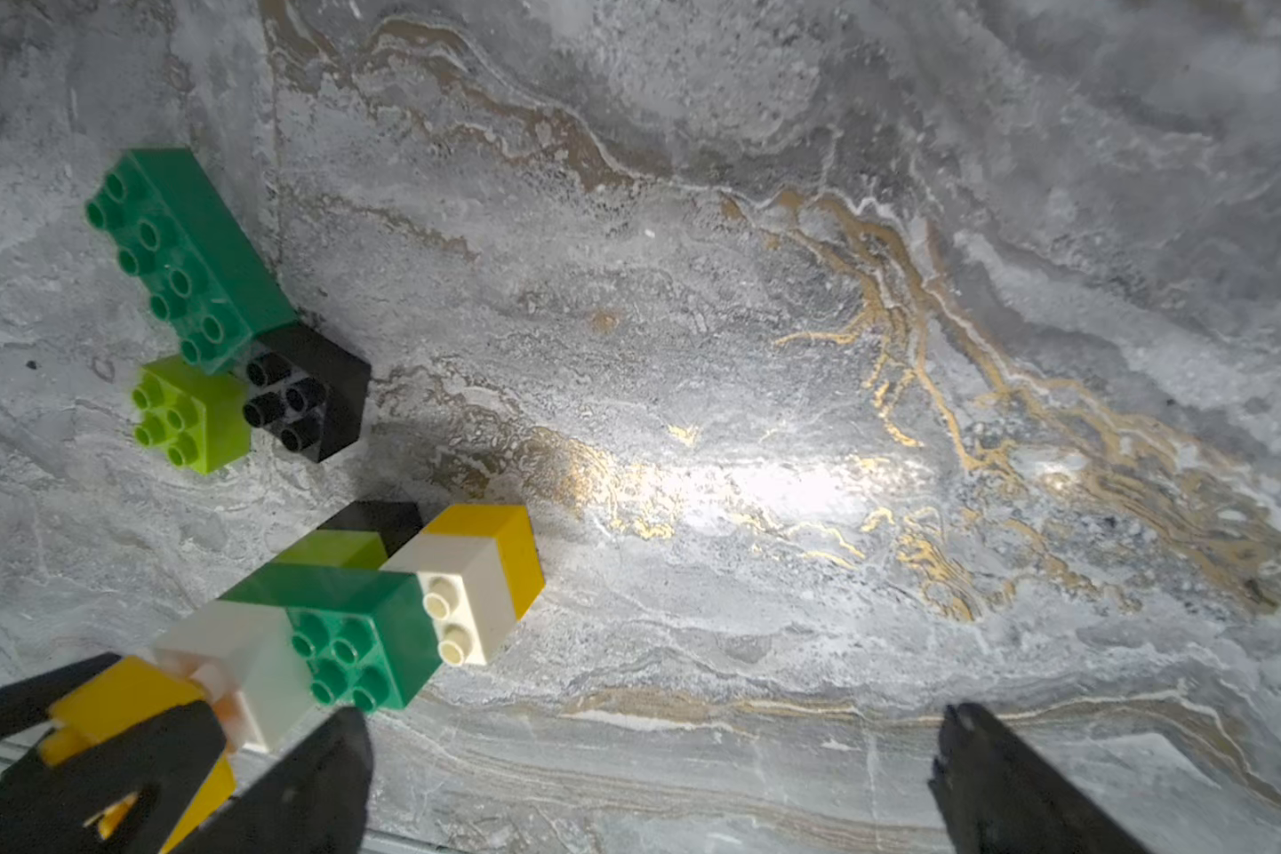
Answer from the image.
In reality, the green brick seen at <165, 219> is 4 centimetres wide.
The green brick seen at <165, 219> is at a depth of 19 centimetres.
